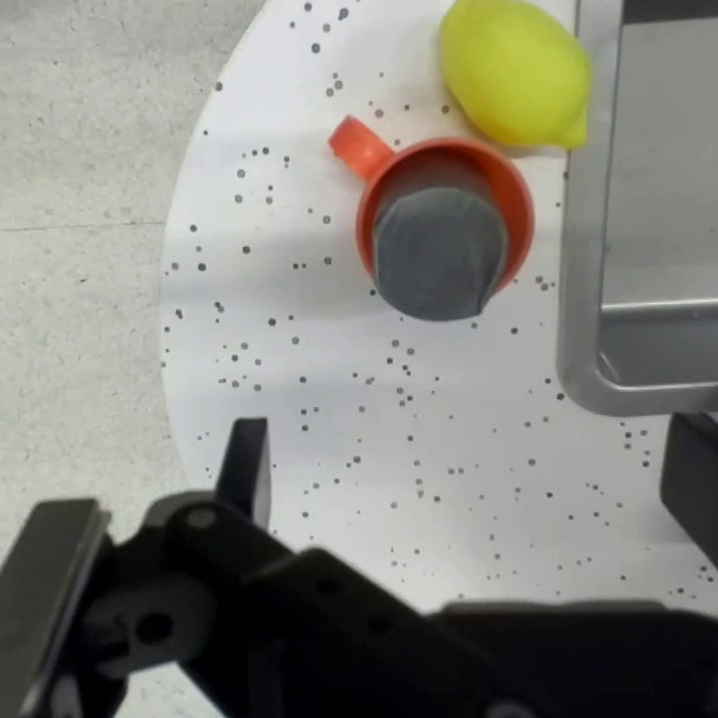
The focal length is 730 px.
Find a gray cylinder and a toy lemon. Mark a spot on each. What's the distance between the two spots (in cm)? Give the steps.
Gray cylinder: pixel (439, 254), depth ≈ 21.1 cm
Toy lemon: pixel (514, 72), depth ≈ 22.7 cm
Gap in the image plane ≈ 6.4 cm
Depth gap = 22.7 - 21.1 = 1.6 cm
Distance = sqrt(gap in the image plane^2 + depth gap^2) = sqrt(6.4^2 + 1.6^2) = 6.6 cm
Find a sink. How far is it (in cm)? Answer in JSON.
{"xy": [584, 289], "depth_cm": 28.2}
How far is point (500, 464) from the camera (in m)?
0.318
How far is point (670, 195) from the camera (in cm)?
33.4
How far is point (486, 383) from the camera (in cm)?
30.3
